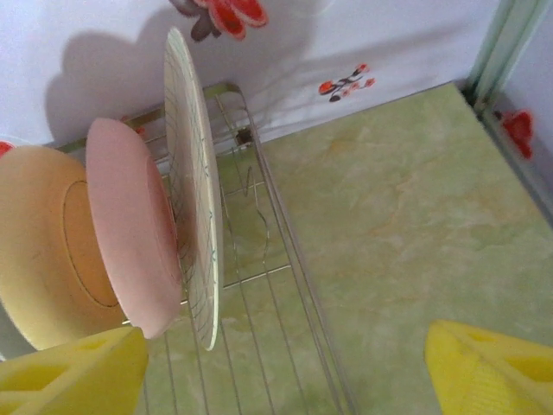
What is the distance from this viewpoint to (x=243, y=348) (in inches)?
13.81

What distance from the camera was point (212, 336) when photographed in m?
0.218

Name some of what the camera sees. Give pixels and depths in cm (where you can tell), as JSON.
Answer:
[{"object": "large checked plate", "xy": [194, 173]}, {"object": "pink plate", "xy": [130, 216], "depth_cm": 23.1}]

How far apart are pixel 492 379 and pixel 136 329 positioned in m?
0.084

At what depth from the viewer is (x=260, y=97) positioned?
1.277 ft

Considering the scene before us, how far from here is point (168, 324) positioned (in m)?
0.277

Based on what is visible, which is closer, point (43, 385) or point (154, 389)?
point (43, 385)

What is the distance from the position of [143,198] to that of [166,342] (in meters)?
0.200

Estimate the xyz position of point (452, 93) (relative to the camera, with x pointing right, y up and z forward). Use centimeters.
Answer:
(22.4, 14.7, 43.1)

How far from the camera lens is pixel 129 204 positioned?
0.763ft

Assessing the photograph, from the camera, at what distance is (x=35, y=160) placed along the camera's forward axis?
0.867ft

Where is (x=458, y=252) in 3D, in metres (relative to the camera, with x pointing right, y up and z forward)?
(0.187, -0.047, 0.349)

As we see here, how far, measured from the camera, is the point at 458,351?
77mm

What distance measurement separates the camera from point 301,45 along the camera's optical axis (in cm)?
34.4

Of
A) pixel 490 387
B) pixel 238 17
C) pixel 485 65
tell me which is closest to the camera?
pixel 490 387

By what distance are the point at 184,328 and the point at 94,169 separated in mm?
217

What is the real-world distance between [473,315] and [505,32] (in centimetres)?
30.4

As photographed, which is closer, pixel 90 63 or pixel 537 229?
pixel 90 63
